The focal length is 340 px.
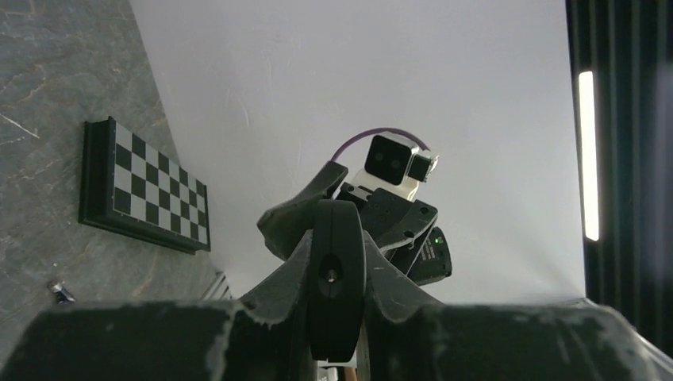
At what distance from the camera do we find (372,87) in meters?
0.787

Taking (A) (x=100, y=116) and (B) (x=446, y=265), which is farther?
(A) (x=100, y=116)

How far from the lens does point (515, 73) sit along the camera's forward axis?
2.546 ft

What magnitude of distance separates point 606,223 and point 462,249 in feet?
7.232

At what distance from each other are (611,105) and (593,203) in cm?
71.4

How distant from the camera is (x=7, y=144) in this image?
0.379m

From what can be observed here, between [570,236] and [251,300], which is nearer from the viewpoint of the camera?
[251,300]

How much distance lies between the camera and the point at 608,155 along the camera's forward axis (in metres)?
2.328

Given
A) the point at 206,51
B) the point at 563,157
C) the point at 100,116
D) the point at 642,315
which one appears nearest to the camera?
the point at 100,116

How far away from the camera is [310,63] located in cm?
77.4

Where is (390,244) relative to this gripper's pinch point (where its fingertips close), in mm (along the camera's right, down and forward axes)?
(37, 19, 98)

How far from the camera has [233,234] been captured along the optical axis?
0.860 metres

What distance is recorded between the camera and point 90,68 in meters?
0.538

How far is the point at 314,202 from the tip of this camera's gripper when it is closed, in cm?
12.2

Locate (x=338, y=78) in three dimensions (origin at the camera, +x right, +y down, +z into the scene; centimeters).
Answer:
(-0.8, -25.7, 78.3)

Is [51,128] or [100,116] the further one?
[100,116]

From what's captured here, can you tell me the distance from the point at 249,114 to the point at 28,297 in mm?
533

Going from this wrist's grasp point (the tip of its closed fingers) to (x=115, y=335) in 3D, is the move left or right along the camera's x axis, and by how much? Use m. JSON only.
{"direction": "left", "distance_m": 0.020}

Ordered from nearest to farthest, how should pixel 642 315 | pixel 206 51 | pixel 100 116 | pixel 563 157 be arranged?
pixel 100 116
pixel 206 51
pixel 563 157
pixel 642 315

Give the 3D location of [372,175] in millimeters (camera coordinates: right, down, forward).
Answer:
(31, -17, 345)

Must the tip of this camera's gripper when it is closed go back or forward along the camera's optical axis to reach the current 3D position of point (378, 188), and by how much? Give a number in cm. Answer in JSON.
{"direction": "forward", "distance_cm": 17.0}

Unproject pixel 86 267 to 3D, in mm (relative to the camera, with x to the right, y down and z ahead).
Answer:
(-340, 101, 453)

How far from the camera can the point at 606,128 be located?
2.293 metres

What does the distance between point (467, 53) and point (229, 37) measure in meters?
0.531

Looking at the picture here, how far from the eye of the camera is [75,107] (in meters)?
0.491

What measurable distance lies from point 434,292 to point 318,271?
894mm

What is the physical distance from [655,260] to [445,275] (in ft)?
8.411
